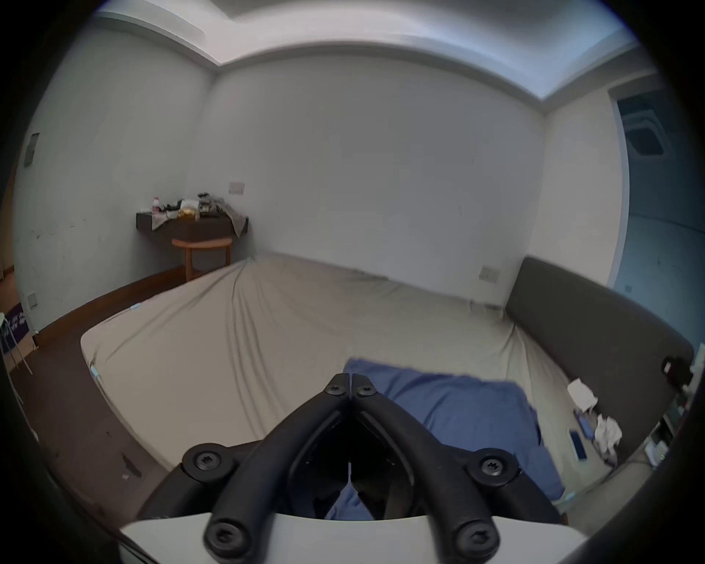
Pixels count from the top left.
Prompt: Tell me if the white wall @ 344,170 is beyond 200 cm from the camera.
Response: No.

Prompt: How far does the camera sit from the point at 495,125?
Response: 104.4 cm.

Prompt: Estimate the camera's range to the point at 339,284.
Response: 124.7 cm.

